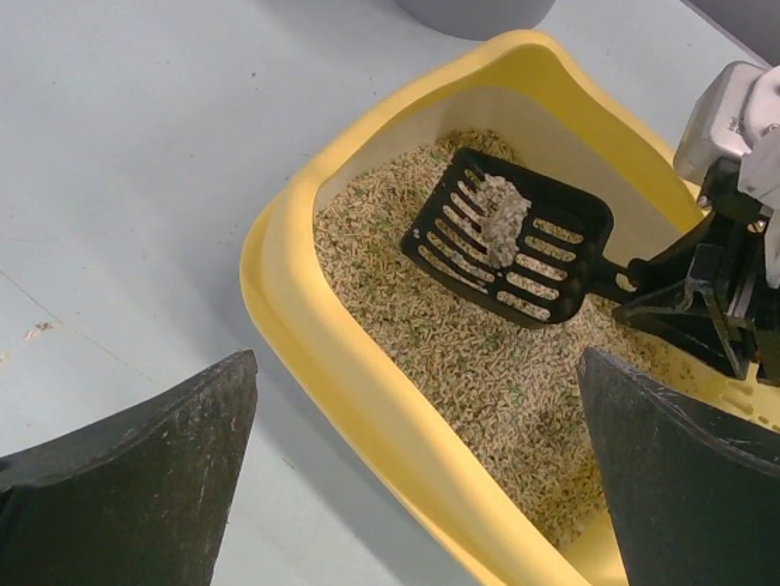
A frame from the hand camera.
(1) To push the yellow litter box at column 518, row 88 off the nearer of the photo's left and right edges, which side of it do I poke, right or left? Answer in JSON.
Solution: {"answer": "left"}
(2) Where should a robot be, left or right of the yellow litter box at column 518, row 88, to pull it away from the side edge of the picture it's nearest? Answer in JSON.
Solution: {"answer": "left"}
